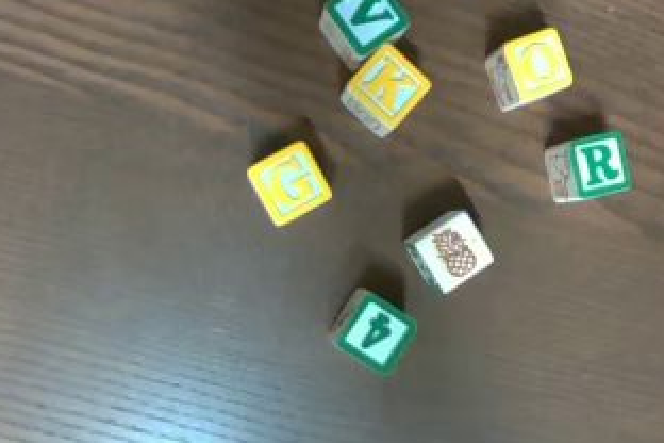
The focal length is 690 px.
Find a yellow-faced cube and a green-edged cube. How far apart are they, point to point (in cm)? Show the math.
Yellow-faced cube: at (286, 175), depth ≈ 31.7 cm
Green-edged cube: at (371, 331), depth ≈ 32.7 cm
Gap across the image ≈ 8.2 cm
Depth gap = 32.7 - 31.7 = 1.0 cm
Total distance = √(gap across the image² + depth gap²) = √(8.2² + 1.0²) = 8.3 cm
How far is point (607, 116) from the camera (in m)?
0.378
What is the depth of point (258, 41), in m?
0.342
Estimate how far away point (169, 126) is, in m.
0.335
